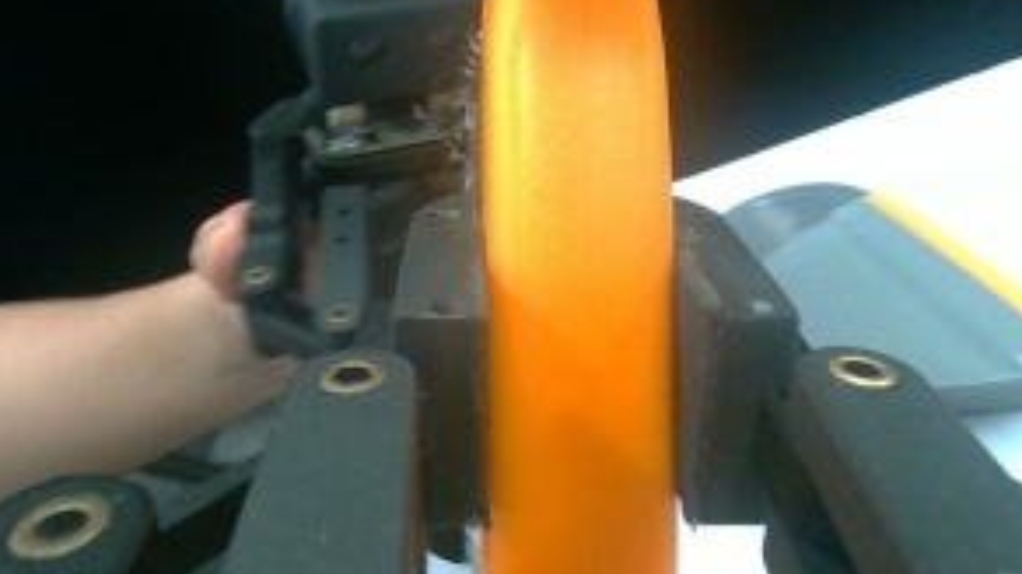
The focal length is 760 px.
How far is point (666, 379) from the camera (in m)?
0.09
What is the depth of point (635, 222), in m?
0.08
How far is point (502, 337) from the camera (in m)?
0.09
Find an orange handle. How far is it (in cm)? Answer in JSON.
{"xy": [575, 159], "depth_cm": 7.7}
